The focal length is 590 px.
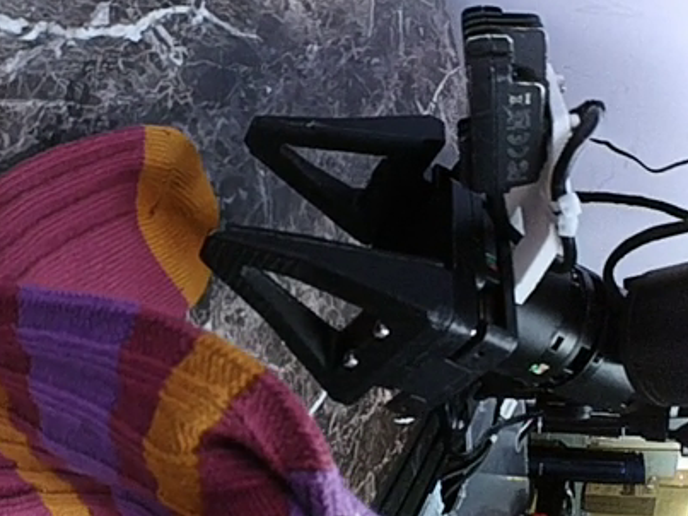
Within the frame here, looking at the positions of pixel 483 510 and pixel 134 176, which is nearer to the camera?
pixel 134 176

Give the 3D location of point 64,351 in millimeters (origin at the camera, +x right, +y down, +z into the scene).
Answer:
(-51, 17, 98)

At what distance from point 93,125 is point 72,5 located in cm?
4.6

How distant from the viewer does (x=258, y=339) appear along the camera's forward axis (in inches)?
11.05

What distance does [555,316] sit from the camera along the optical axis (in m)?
0.215

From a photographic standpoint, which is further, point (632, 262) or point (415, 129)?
point (632, 262)

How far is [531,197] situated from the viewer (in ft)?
0.599

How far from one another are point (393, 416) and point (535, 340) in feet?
0.743

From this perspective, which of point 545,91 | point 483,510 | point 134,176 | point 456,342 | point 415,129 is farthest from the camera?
point 483,510

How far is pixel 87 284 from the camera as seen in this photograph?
0.185 meters

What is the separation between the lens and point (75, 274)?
181 millimetres

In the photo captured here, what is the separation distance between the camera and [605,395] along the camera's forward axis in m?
0.236

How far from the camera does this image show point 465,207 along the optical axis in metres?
0.207

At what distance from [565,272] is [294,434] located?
6.49 inches

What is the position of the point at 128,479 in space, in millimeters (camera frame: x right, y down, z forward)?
(-39, 41, 98)

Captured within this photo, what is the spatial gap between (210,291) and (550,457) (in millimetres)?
793

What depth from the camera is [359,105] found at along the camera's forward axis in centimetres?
38.1

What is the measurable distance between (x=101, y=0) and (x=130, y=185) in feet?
0.242

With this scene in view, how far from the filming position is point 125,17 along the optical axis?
206 millimetres

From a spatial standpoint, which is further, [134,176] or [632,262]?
[632,262]

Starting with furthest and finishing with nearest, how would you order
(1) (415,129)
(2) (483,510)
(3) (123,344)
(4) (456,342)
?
(2) (483,510) > (1) (415,129) > (4) (456,342) > (3) (123,344)

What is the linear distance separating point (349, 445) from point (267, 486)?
0.287 m

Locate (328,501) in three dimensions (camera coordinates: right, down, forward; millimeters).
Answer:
(-2, 36, 81)
